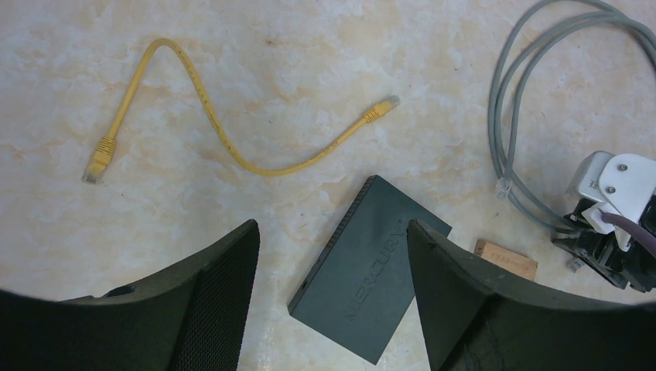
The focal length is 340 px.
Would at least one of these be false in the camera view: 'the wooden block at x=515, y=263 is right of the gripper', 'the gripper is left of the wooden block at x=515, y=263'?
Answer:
No.
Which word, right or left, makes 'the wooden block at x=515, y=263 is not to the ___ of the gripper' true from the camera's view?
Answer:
Left.
